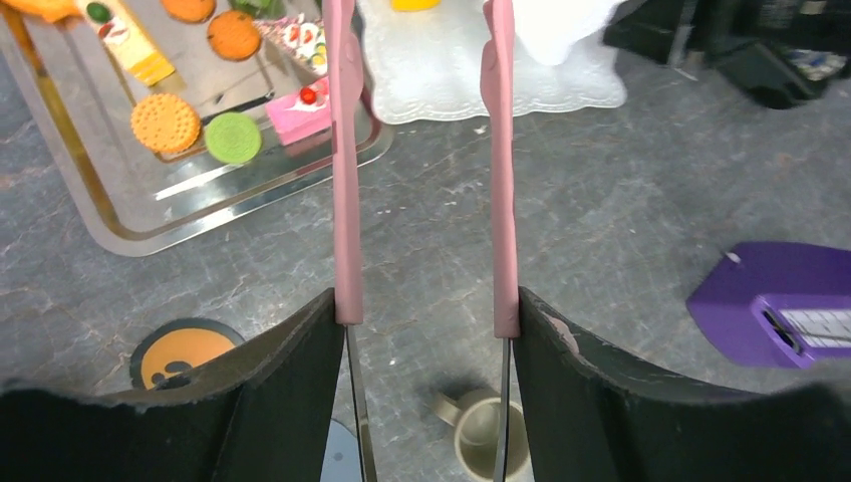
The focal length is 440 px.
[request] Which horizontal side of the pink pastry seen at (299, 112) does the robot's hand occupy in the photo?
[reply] Right
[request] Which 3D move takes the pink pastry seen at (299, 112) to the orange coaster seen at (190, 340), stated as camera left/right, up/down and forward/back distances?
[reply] 8.9 centimetres left; 18.2 centimetres down; 0.2 centimetres forward
